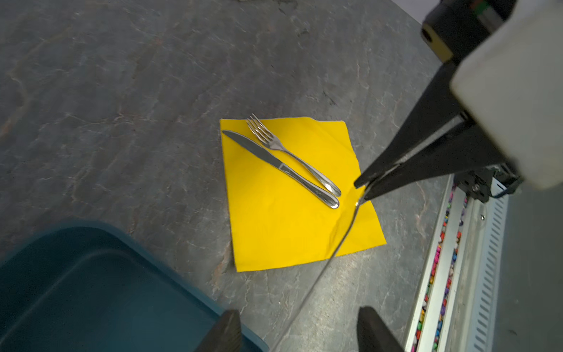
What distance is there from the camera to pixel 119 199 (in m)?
0.284

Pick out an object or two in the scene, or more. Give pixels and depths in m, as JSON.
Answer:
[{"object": "fork", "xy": [282, 149], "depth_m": 0.351}, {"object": "paper napkin", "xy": [282, 220], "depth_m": 0.316}, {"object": "tabletop", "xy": [96, 85], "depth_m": 0.325}]

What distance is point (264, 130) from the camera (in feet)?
1.169

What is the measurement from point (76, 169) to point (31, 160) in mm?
43

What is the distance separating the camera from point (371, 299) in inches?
12.21

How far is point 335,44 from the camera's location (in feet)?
1.520

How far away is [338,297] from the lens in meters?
0.301

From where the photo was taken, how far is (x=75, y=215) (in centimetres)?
26.9

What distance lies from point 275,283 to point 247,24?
1.277 feet

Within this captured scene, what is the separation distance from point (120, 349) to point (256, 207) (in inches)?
7.37

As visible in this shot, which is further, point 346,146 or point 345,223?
point 346,146

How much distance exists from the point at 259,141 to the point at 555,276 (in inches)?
22.14

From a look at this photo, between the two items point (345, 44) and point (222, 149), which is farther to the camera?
point (345, 44)

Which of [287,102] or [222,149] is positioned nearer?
[222,149]

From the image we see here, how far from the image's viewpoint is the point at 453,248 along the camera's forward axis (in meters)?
0.372

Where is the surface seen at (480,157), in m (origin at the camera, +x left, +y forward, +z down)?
(-0.093, 0.108, -0.008)

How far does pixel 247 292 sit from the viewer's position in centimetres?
28.0

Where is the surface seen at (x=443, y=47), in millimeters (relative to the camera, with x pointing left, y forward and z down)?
(-76, 111, -56)
